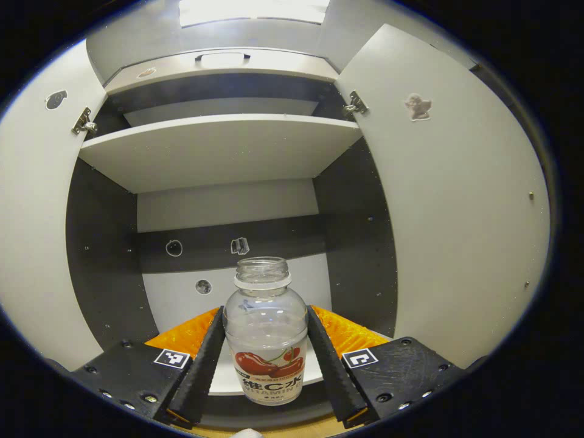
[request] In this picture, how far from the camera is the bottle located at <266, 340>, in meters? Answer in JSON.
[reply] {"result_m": 0.099}
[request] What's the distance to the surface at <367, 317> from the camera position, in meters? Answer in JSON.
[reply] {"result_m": 0.332}
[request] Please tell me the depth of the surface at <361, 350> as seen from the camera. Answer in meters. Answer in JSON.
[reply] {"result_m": 0.072}
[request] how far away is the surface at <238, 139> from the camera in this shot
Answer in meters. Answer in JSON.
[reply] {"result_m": 0.274}
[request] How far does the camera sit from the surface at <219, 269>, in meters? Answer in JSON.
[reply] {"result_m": 0.411}
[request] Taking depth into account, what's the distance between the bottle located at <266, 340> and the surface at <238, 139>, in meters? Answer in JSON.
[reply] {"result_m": 0.296}
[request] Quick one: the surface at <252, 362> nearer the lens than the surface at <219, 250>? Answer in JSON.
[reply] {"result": true}
